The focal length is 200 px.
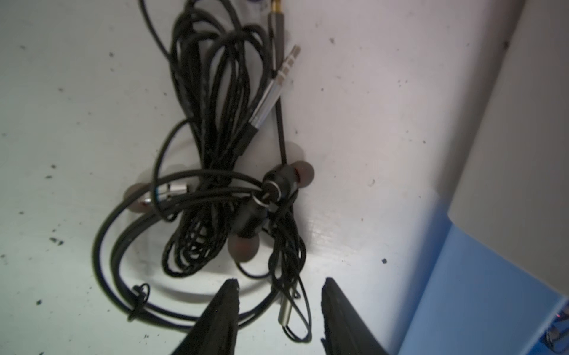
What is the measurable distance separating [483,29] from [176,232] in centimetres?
14.7

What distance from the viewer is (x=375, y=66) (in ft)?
0.265

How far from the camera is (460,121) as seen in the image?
0.313 feet

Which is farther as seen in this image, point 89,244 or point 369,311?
point 369,311

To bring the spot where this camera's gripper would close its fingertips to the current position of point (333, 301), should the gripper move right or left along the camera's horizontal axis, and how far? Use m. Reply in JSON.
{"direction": "right", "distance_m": 0.020}

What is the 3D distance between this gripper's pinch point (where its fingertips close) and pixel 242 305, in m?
0.033

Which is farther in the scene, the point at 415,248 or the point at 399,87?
the point at 415,248

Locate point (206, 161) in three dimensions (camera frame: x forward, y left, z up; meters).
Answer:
(0.072, 0.027, 0.004)

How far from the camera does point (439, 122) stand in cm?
9.4

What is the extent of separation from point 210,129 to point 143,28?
36 mm

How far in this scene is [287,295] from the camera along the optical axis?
0.095 m

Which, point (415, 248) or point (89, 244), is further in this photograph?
point (415, 248)

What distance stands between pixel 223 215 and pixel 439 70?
10.9 centimetres

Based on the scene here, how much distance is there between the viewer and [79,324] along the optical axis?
9.9 centimetres

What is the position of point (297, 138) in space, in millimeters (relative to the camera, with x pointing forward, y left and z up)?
(86, -7, 15)

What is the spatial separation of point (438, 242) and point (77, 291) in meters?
0.194

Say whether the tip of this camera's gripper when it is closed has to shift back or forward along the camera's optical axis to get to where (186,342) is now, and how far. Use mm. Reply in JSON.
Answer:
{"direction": "back", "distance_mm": 34}

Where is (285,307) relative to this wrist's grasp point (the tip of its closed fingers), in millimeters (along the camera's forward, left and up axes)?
(10, -2, -15)

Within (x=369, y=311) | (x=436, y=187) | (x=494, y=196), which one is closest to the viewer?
(x=494, y=196)

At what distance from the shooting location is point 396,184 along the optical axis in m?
0.102

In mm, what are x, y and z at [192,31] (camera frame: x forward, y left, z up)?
(66, 29, 45)

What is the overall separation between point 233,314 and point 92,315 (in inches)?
2.98

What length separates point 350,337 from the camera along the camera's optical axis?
0.201 ft

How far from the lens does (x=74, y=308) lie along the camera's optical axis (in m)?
0.095

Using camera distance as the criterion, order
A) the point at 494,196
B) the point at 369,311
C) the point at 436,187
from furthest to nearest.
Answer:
the point at 369,311 > the point at 436,187 > the point at 494,196

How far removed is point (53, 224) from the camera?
0.265 feet

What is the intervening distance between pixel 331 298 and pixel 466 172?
0.082m
